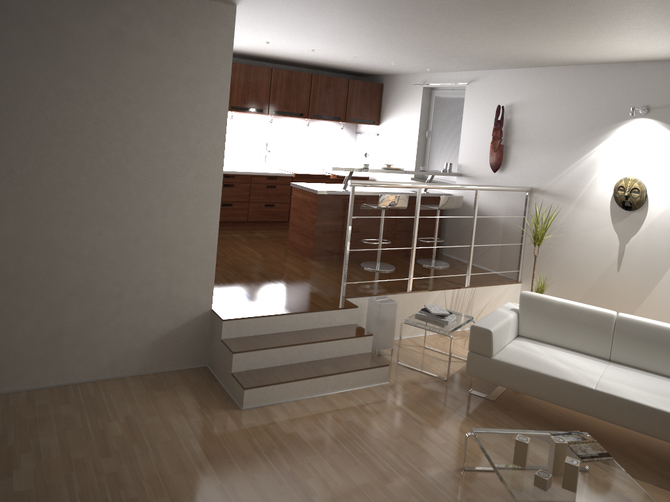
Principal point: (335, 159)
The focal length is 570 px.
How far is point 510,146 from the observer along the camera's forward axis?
6.51 metres

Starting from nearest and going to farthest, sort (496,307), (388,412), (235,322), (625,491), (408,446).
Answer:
(625,491) < (408,446) < (388,412) < (235,322) < (496,307)

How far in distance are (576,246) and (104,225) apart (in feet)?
14.4

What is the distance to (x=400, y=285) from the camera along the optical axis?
568 centimetres

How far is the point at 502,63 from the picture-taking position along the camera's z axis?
6.19 m

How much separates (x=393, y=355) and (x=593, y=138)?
285cm

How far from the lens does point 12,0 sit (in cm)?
361

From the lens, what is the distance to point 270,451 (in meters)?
3.41

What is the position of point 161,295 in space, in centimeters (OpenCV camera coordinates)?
(-129, 102, 427)

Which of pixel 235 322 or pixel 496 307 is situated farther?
pixel 496 307

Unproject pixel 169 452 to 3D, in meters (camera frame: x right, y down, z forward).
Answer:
(-0.96, 1.69, 3.30)

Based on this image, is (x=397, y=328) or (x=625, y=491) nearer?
(x=625, y=491)

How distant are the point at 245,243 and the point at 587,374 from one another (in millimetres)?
4124

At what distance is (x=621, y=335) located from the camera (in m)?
4.28

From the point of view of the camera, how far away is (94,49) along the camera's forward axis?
152 inches

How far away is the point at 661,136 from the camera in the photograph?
16.5 feet

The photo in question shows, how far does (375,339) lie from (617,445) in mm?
1930

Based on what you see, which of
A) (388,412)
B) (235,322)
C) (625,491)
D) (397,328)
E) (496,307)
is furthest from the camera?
(496,307)

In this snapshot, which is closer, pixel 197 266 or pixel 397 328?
pixel 197 266

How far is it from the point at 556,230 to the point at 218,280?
135 inches

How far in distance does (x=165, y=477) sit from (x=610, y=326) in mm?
3284

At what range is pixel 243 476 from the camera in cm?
314

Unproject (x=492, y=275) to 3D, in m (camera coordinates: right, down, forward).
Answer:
(1.77, 1.31, 6.45)
